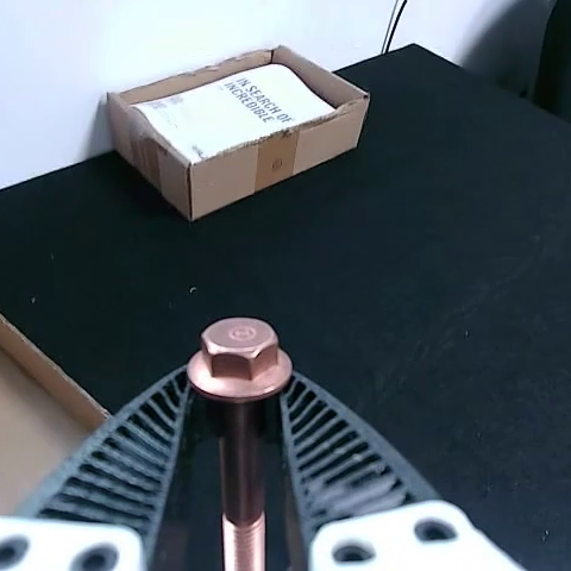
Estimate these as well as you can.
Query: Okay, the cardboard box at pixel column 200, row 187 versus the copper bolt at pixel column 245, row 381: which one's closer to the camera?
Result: The copper bolt, I think.
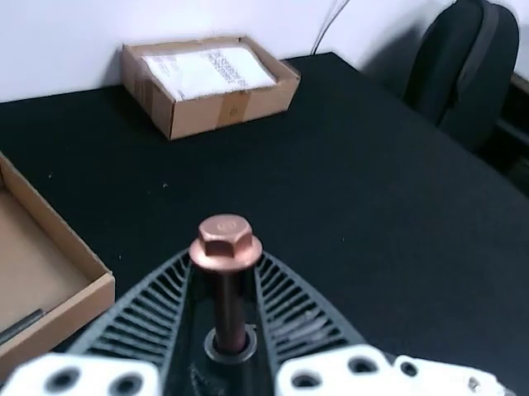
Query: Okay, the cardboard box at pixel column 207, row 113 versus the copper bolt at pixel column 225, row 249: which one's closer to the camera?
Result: The copper bolt, I think.
